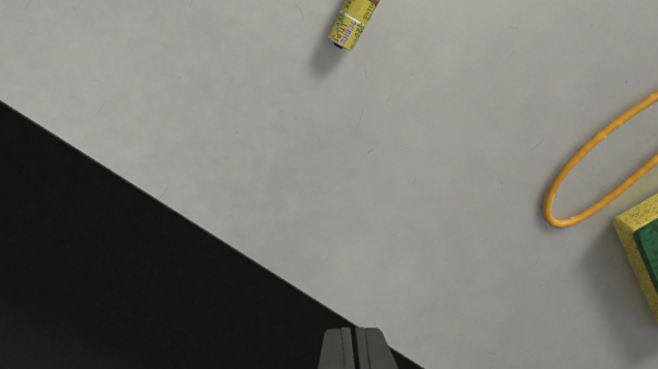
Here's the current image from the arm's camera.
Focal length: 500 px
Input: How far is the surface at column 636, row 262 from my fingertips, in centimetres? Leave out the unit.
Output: 28.4
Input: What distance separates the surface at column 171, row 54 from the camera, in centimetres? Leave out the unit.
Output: 24.9
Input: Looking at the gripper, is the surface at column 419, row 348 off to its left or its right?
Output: right
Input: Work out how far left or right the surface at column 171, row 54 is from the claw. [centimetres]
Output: 7.2 to the left
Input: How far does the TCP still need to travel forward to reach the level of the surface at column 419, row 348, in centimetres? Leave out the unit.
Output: 12.2
